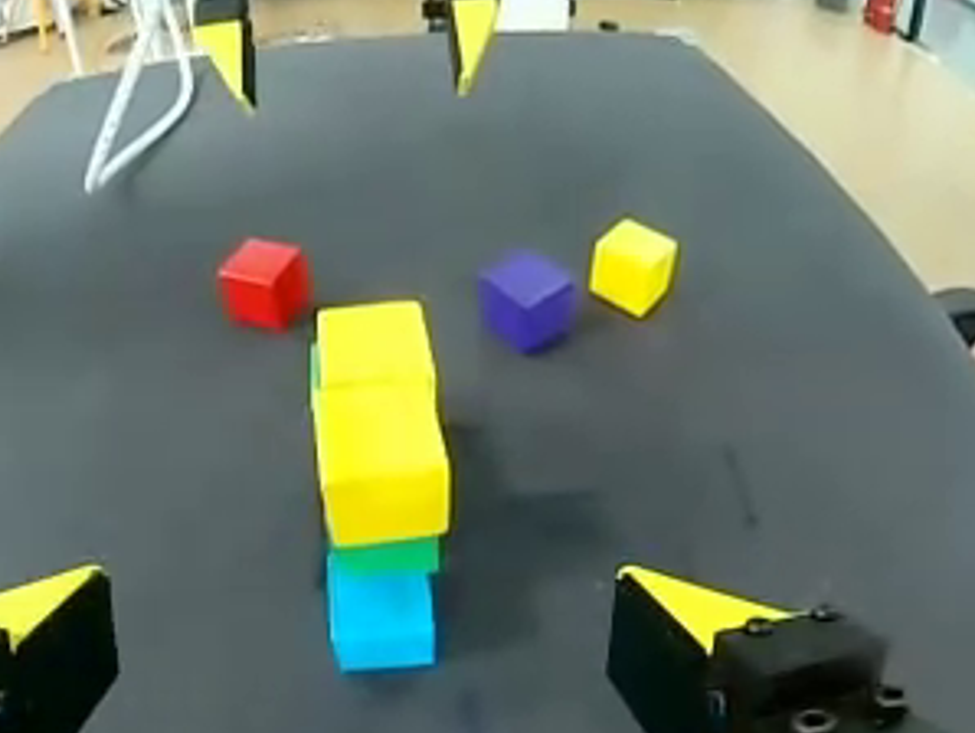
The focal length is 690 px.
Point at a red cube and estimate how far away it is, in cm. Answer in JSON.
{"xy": [269, 276], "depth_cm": 31.4}
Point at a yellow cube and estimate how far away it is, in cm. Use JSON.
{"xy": [633, 260], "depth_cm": 30.9}
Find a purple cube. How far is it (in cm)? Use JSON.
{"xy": [531, 296], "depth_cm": 29.5}
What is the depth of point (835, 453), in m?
0.250
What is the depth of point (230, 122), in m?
0.513
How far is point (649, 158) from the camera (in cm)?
43.8
